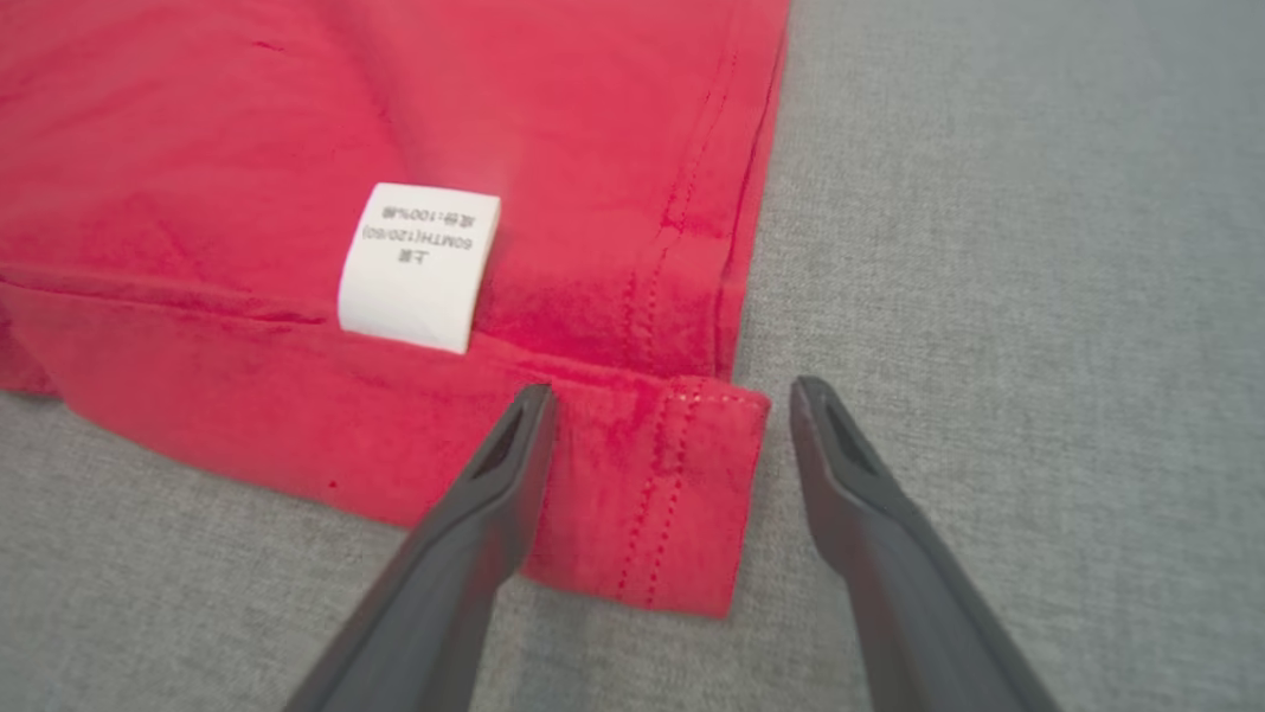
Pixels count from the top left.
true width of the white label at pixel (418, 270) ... 2.7 centimetres
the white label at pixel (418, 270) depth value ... 10.9 centimetres
